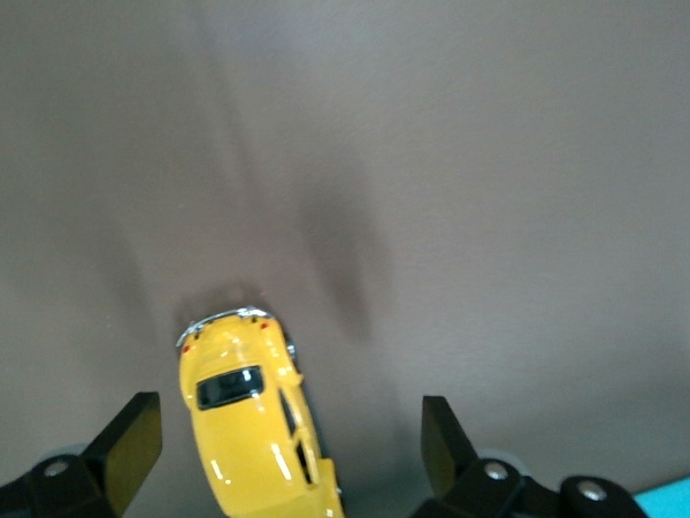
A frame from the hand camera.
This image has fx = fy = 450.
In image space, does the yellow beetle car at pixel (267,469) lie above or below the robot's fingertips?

The yellow beetle car at pixel (267,469) appears below the robot's fingertips in the photo.

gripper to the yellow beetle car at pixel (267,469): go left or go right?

I'd say left.

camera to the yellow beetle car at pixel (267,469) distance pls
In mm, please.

162 mm, roughly.

